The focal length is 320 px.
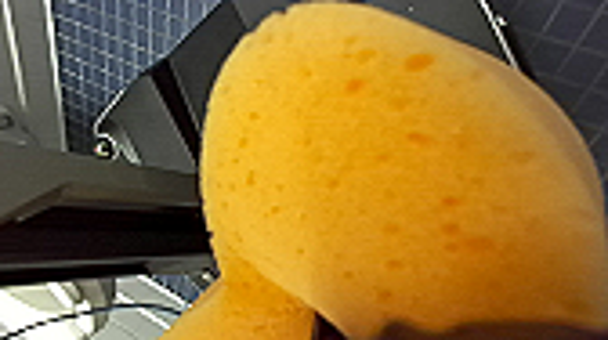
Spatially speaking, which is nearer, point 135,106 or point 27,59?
point 135,106

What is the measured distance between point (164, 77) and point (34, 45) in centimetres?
71.5

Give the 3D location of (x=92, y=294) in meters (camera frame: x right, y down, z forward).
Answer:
(-0.405, 0.243, 0.626)

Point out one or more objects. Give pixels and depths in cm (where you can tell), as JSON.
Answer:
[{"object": "dark blue tiled floor", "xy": [117, 63], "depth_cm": 87.9}, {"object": "sponge", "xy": [389, 171]}]

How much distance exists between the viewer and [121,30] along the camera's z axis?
82.9cm

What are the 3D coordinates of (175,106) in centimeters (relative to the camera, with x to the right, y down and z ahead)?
(-19.5, -10.8, 51.5)

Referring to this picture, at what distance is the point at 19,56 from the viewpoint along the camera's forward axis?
894mm

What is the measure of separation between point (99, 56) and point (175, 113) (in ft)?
1.896

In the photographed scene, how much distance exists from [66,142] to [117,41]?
0.504 metres

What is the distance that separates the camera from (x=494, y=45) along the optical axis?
29.2cm

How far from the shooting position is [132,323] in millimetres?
1111

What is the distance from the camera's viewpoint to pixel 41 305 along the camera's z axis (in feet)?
2.001

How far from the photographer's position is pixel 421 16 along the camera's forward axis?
0.305 meters

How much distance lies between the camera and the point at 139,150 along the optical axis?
1.848 ft

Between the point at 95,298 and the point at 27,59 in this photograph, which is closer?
the point at 95,298

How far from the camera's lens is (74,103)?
1.020 metres

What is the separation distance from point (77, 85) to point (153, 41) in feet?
1.206
